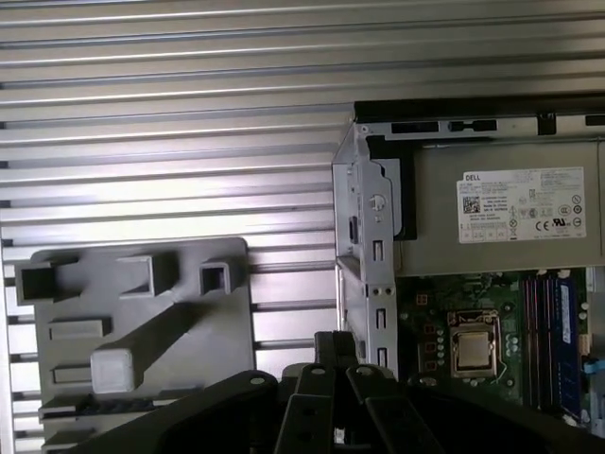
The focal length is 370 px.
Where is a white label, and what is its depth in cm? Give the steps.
Location: (530, 203)
Edges: (457, 208), (584, 202)
Apparent span = √((584 - 457)² + (208 - 202)²) = 127 px
True span ≈ 7.8 cm
Depth = focal length · true span / apparent span = 370 · 7.8 / 127 = 22.7 cm
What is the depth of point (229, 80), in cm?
37.3
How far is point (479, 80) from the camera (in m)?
0.371
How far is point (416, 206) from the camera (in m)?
0.222
